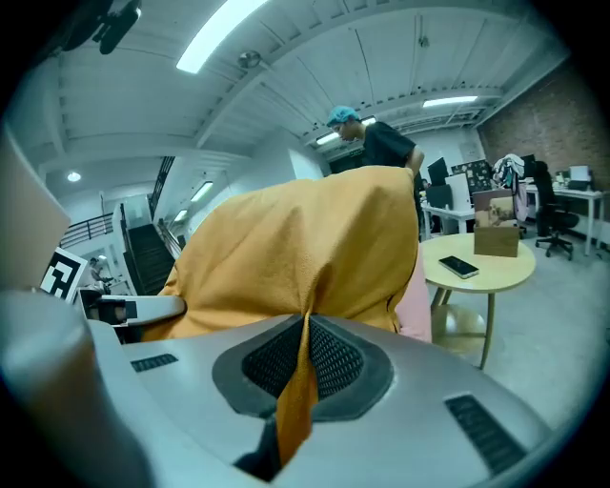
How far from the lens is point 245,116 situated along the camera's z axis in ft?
5.595

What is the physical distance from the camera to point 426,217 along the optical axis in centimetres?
186.3

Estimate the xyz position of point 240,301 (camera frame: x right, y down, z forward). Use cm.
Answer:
(-6.2, 5.5, 12.4)

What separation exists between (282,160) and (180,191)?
3050 mm

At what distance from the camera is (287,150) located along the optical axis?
2.359 meters

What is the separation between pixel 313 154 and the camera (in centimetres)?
328.9

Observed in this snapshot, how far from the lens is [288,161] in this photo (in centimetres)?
241.6

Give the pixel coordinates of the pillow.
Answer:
(306,256)

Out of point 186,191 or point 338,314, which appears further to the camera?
point 186,191

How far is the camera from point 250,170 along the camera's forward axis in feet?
9.299

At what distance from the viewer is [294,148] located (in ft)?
8.462

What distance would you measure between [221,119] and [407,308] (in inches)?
99.74

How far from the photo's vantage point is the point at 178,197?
11.031ft

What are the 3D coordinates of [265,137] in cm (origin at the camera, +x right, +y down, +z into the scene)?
(-81.2, -211.7, 246.2)

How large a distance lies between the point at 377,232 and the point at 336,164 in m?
4.862

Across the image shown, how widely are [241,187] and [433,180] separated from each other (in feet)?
11.755

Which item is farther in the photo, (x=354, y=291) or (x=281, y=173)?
(x=281, y=173)
